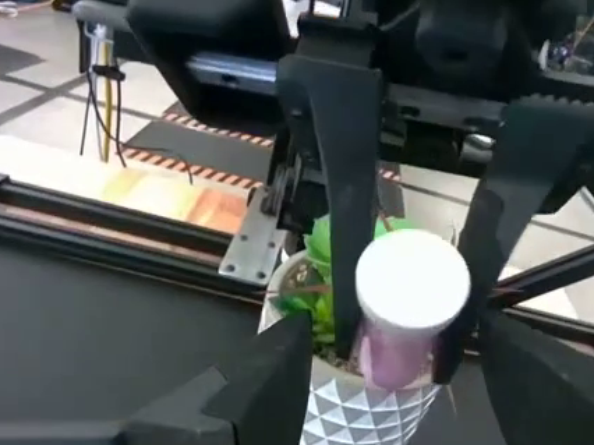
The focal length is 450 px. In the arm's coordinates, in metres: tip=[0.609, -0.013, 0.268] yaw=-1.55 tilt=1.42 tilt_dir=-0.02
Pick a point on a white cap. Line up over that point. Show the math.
White cap: at (414, 285)
Going straight down, the gripper lands at: (398, 328)
Offset right in the image ≈ -0.002 m
Offset up in the image ≈ -0.004 m
Image right, in the arm's axes = (cos(yaw), sin(yaw)) = (cos(-1.55), sin(-1.55)) = (0.021, -1.000)
Image up, in the arm's axes = (-sin(yaw), cos(yaw)) = (1.000, 0.021)
Move = offset right · image right + offset up · image up = -0.002 · (0.021, -1.000) + (-0.004) · (1.000, 0.021) = (-0.004, 0.002) m
New position = tip + move = (0.609, -0.013) + (-0.004, 0.002) = (0.605, -0.011) m
Length of the move = √((-0.004)² + 0.002²) = 0.004 m
Lined up already (within 0.02 m)? 0.004 < 0.02, so yes
